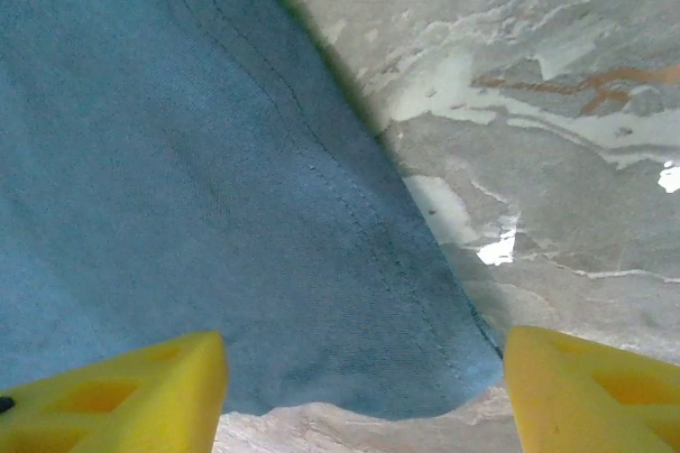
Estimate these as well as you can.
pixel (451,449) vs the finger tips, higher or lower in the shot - lower
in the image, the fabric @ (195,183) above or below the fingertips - above
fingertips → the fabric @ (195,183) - 3 inches
